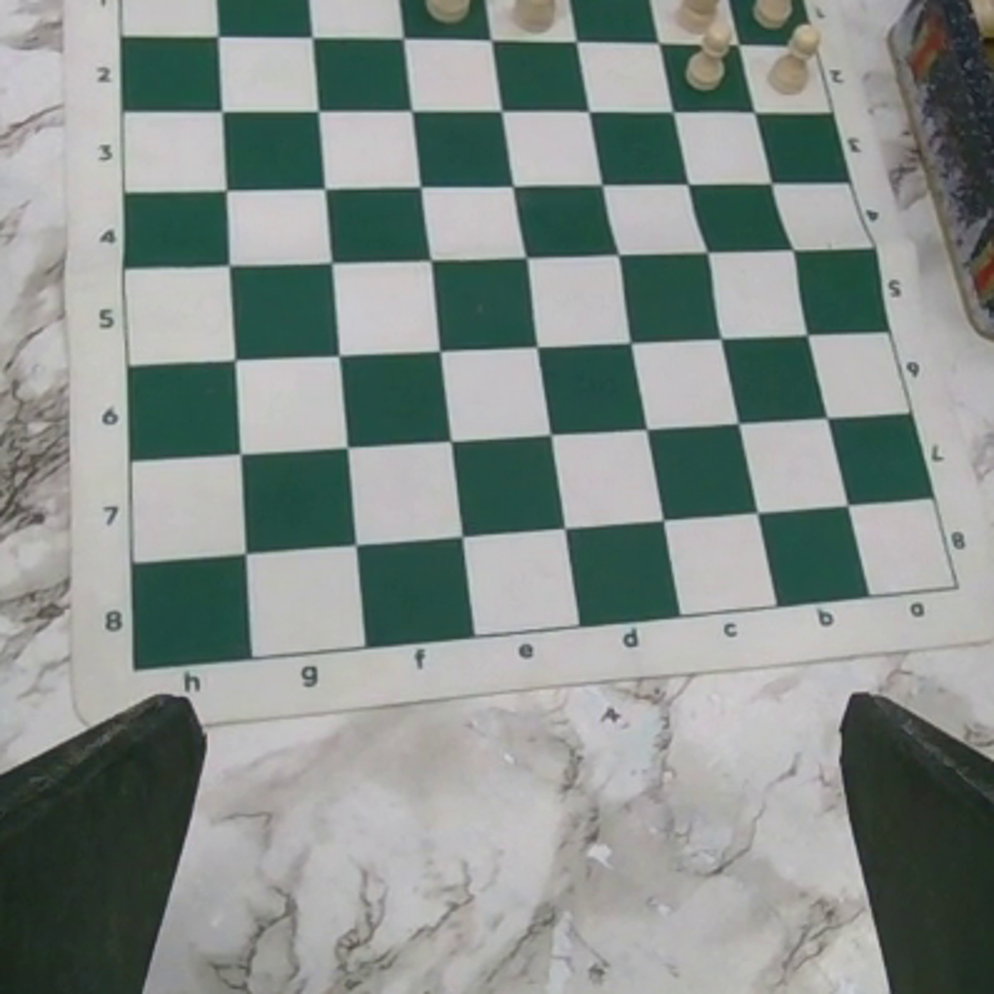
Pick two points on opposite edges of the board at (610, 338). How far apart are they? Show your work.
Physical size ≈ 32.6 cm
Edge pixels: (71, 347), (917, 334)
Apparent size = √((917 - 71)² + (347 - 334)²) = 846 px
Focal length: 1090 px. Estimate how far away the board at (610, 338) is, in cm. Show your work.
Depth = focal length × physical size / apparent size = 1090 × 32.6 / 846 = 42.0 cm
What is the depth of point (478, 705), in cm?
36.7
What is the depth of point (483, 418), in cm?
39.9
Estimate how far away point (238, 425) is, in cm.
38.1
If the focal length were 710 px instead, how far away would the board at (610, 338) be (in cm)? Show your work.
Depth = focal length × physical size / apparent size = 710 × 32.6 / 846 = 27.4 cm
